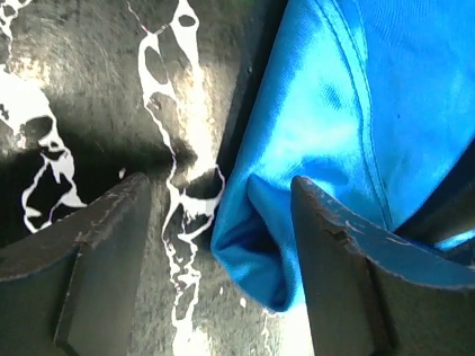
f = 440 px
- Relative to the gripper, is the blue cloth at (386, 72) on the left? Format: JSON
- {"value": false}
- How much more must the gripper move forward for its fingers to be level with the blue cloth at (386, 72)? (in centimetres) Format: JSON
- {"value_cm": 8.5}
